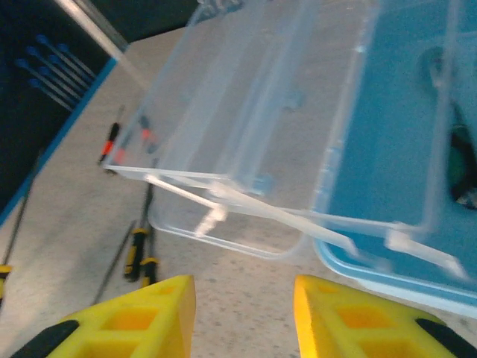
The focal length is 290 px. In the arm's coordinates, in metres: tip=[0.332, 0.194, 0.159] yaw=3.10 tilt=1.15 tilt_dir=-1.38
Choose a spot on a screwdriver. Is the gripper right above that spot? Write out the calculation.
Screwdriver: pixel (139, 234)
Going straight down, the gripper lands at: (343, 345)
Error right in the picture ≈ -0.205 m
Error up in the picture ≈ 0.128 m
Picture right, in the arm's axes = (cos(yaw), sin(yaw)) = (cos(3.10), sin(3.10)) = (-0.999, 0.042)
Picture up, in the arm's axes = (-sin(yaw), cos(yaw)) = (-0.042, -0.999)
Move = error right × picture right + error up × picture up = -0.205 × (-0.999, 0.042) + 0.128 × (-0.042, -0.999) = (0.199, -0.136) m
New position = tip + move = (0.332, 0.194) + (0.199, -0.136) = (0.531, 0.058) m
Length of the move = √(0.199² + (-0.136)²) = 0.241 m
Lined up (within 0.02 m)? 0.241 ≥ 0.02, so no
